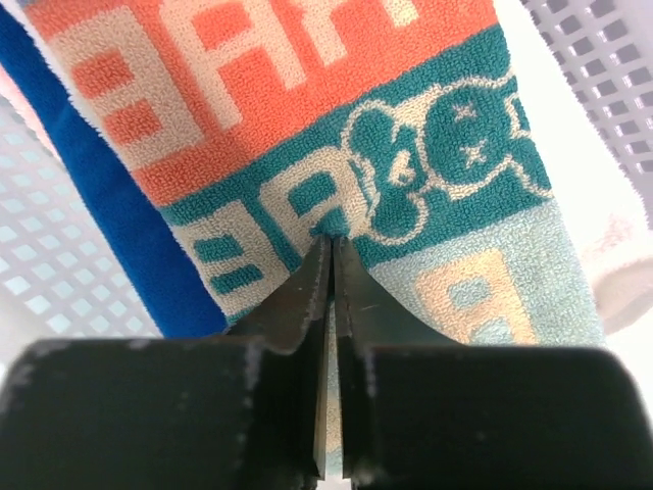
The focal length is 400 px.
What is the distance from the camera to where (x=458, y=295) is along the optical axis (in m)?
0.153

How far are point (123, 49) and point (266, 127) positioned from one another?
0.170 feet

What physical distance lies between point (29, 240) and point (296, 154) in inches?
6.45

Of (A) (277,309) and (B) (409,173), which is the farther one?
(B) (409,173)

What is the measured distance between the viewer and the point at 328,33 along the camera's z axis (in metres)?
0.132

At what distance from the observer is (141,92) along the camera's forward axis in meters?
0.136

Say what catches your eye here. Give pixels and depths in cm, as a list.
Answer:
- lettered towel [306, 123]: 14.1 cm

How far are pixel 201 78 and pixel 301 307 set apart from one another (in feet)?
0.307

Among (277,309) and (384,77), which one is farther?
(384,77)

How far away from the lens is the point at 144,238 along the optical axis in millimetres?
199

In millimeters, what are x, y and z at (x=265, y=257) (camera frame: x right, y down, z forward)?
(-24, 3, 151)

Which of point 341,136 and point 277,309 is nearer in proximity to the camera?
point 277,309

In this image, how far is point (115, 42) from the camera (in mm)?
132

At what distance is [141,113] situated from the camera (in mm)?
138

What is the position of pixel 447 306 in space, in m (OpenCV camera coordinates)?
(0.044, 0.021, 0.153)

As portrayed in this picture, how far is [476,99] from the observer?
13.5cm

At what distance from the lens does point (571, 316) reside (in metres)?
0.156

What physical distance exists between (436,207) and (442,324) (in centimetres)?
4.4
